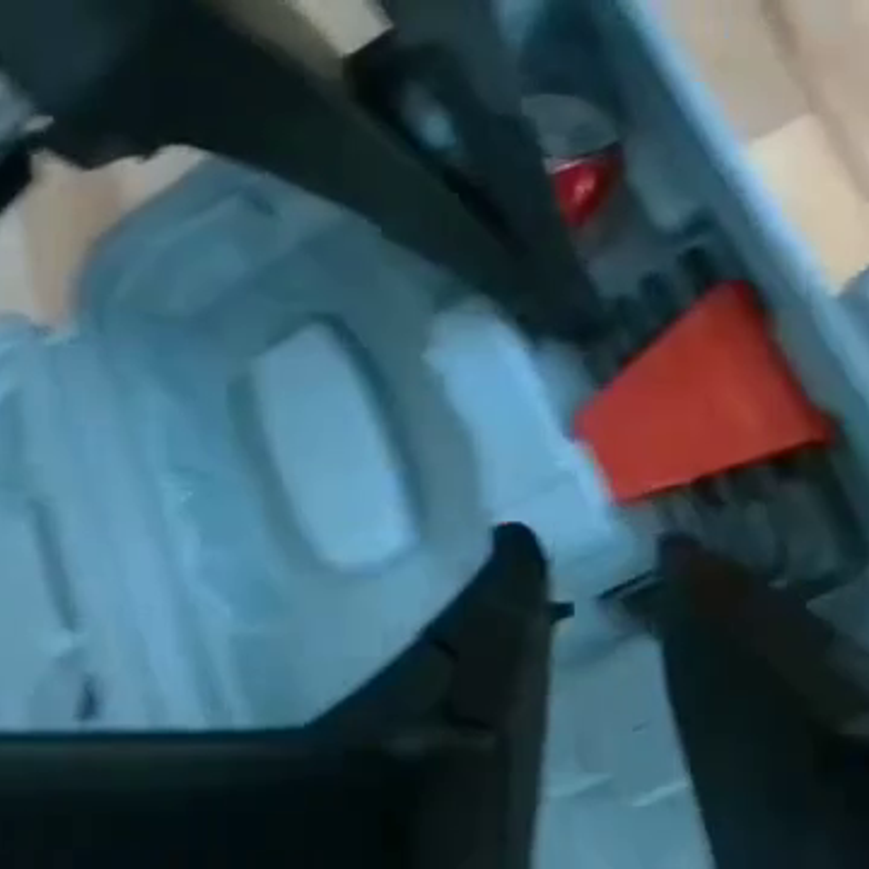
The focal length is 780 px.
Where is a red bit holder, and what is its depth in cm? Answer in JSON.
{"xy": [706, 409], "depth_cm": 13.3}
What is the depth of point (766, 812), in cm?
7.0
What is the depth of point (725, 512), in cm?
13.5
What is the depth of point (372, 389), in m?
0.164
